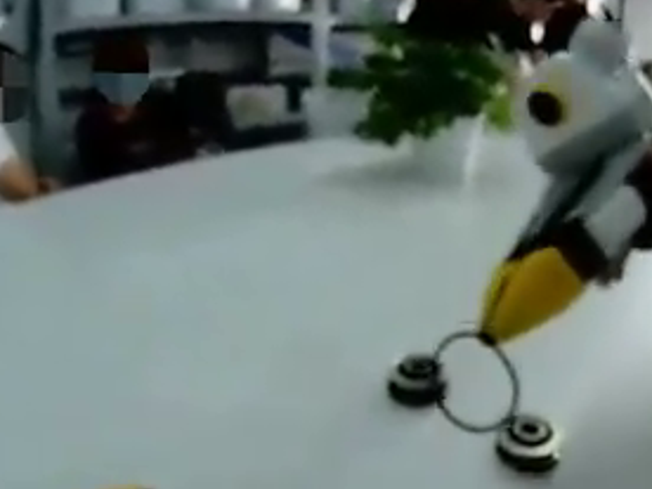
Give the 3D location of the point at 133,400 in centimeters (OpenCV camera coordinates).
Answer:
(-15.4, 11.7, 35.8)

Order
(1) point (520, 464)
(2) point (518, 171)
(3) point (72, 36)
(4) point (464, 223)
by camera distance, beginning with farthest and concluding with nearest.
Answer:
(3) point (72, 36)
(2) point (518, 171)
(4) point (464, 223)
(1) point (520, 464)

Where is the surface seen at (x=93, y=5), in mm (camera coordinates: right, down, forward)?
(-1018, -972, 1772)

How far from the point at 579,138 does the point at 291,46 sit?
298.0cm

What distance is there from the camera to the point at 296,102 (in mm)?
2840

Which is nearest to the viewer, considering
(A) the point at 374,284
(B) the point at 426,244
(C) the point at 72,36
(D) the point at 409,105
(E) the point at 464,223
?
(A) the point at 374,284

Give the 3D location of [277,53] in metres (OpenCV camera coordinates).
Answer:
(-0.336, -1.175, 2.958)

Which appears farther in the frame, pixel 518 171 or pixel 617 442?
pixel 518 171

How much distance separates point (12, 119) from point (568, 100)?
269.3 cm

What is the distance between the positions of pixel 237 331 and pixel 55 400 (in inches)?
7.06

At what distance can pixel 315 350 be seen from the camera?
416 millimetres

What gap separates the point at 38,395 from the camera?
1.185 feet

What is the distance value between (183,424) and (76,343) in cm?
17.7

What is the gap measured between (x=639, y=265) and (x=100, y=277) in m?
0.674

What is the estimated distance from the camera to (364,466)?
11.29 inches

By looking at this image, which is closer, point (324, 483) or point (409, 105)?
point (324, 483)

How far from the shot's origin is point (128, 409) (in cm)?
34.8

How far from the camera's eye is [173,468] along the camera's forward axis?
29.1 centimetres

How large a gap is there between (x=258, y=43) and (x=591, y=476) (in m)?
3.046

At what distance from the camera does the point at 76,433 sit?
1.052ft

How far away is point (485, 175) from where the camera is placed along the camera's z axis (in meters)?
0.999

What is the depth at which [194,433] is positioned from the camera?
1.059 ft

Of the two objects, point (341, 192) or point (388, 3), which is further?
point (388, 3)
